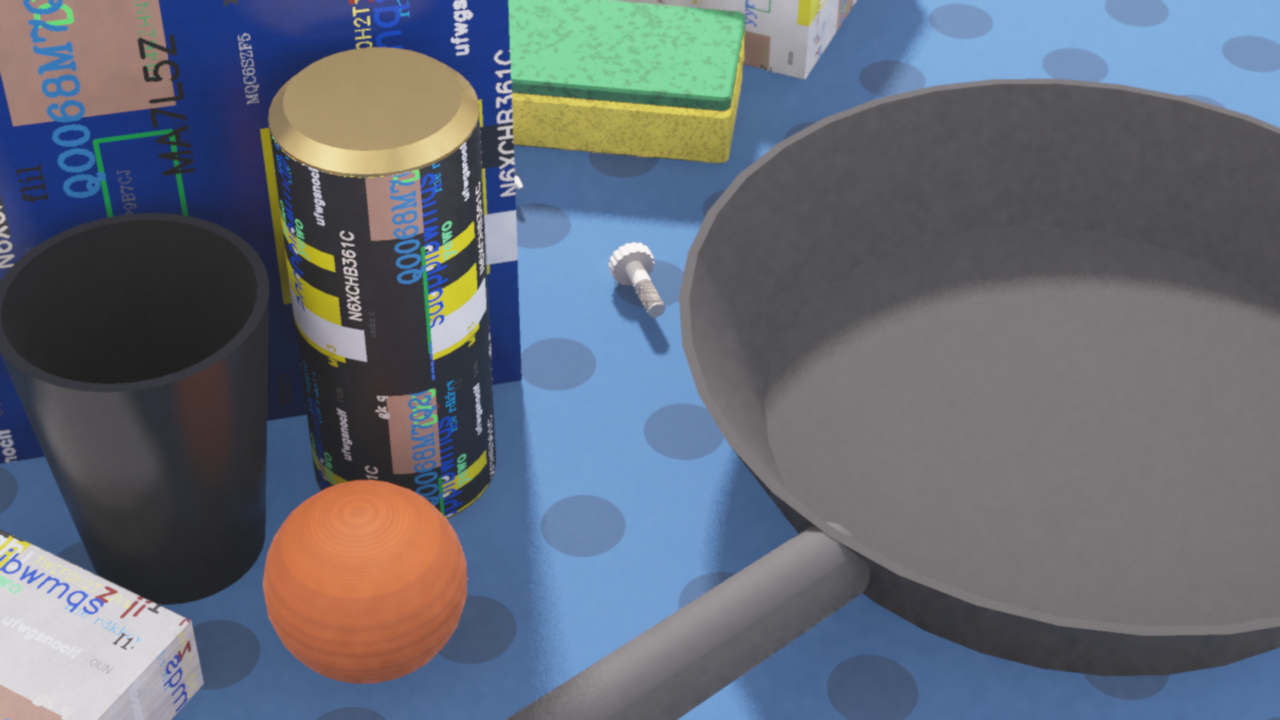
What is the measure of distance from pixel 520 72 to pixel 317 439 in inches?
7.33

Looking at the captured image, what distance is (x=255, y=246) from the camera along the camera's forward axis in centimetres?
58.8

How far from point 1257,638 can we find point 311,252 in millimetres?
259

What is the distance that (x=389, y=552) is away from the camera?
528 millimetres

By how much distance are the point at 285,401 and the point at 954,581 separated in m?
0.205

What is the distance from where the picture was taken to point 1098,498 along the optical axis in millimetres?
608

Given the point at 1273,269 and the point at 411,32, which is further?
the point at 1273,269

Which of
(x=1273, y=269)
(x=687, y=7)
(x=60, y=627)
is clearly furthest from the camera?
(x=687, y=7)

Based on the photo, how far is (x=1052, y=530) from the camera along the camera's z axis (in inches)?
23.57

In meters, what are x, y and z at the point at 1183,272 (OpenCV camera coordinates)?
(0.177, -0.029, 0.685)

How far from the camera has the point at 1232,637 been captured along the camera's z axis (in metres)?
0.523

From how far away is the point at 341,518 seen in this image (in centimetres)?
53.2

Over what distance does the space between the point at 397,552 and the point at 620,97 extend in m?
0.239

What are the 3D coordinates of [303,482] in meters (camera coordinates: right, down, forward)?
(-0.099, 0.036, 0.615)

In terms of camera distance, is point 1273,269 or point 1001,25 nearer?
point 1273,269

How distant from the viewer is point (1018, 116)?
69.4 centimetres

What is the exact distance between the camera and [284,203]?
534mm
